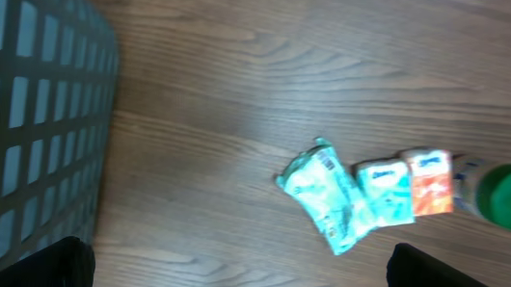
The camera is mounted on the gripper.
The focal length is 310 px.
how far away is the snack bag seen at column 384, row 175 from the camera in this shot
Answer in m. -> About 0.359 metres from the camera.
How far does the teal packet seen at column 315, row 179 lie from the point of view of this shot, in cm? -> Somewhere near 36.2 centimetres.
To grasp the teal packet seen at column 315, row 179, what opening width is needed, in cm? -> That'd be about 6.5 centimetres.
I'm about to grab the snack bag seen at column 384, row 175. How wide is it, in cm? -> Approximately 5.3 centimetres.
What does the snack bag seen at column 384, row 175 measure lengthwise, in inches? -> Estimated 3.0 inches.
